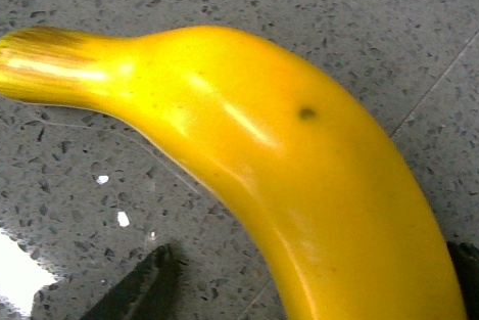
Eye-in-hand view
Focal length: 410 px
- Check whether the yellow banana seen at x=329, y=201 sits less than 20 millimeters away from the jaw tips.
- No
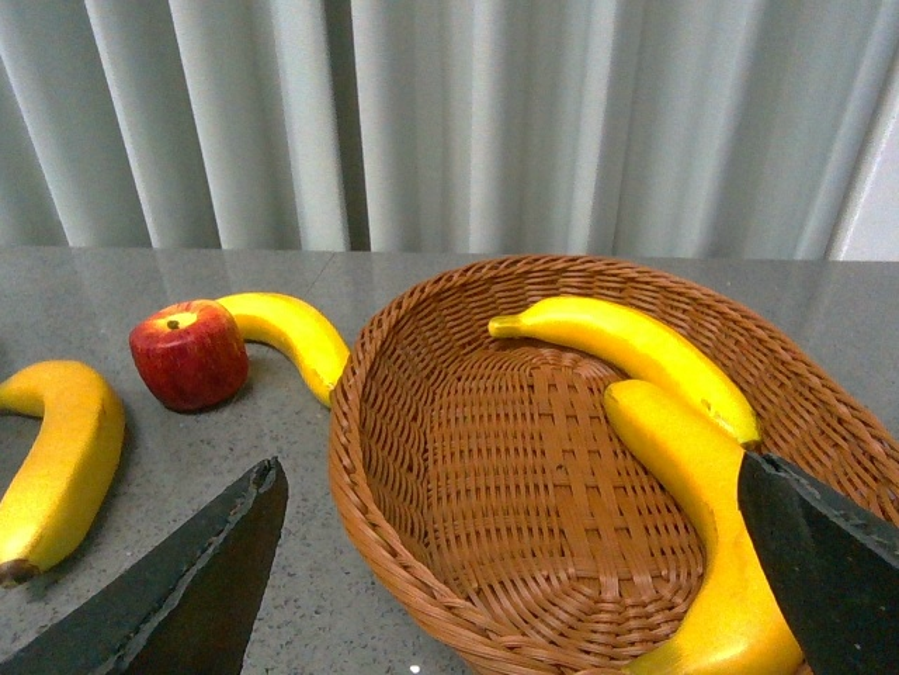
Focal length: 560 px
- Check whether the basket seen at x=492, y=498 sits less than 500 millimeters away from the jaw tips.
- Yes
